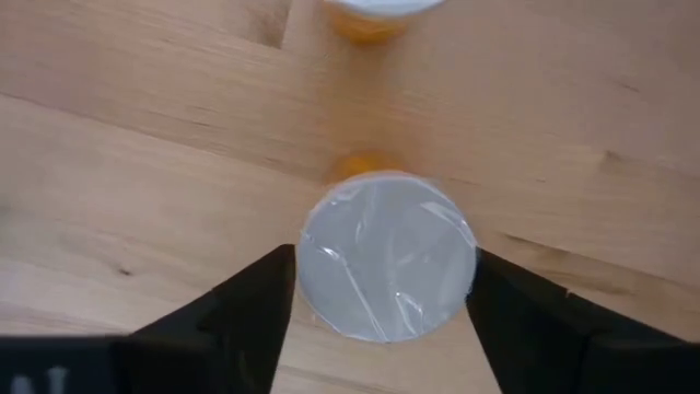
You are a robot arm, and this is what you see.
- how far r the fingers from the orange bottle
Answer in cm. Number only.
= 2.1
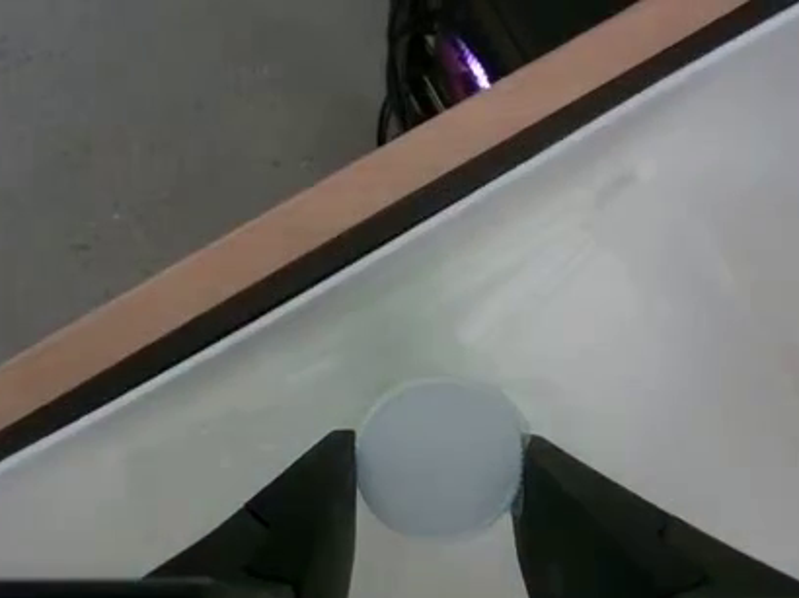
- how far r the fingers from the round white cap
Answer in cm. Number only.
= 1.3
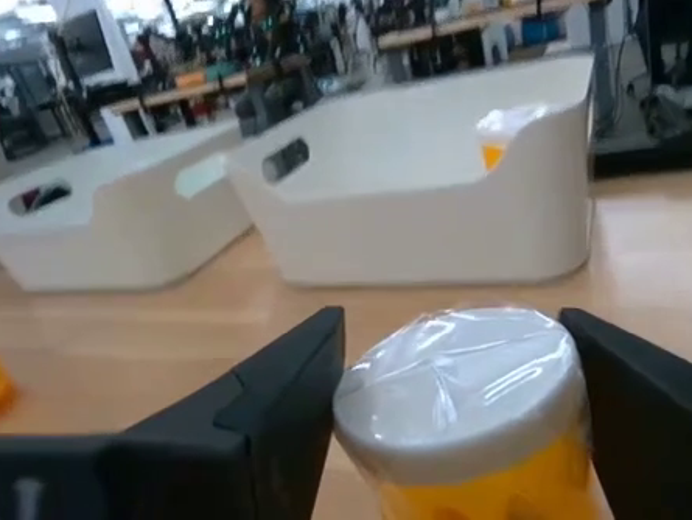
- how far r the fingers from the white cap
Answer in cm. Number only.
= 2.4
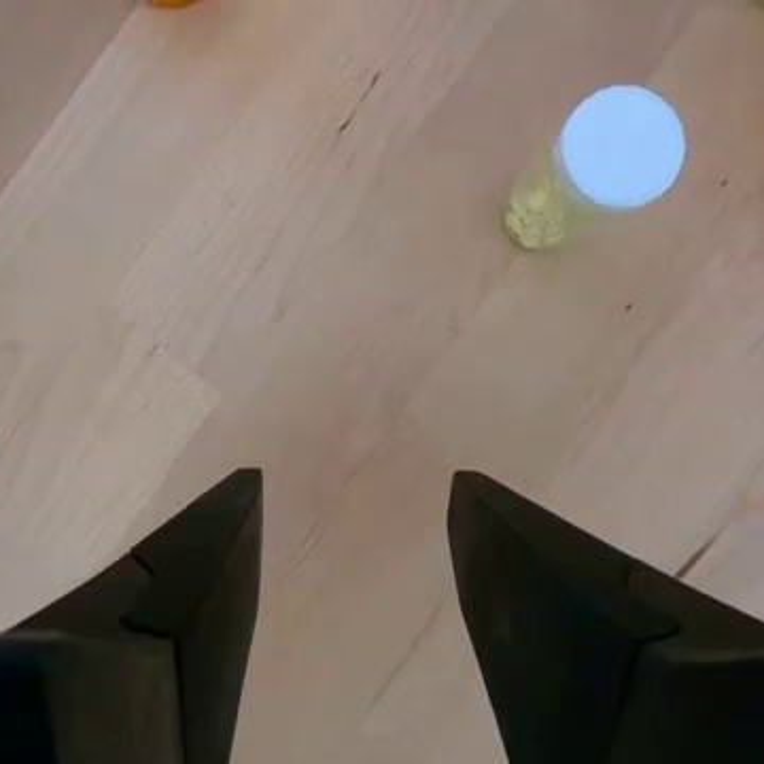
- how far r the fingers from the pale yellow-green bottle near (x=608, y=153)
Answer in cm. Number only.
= 9.9
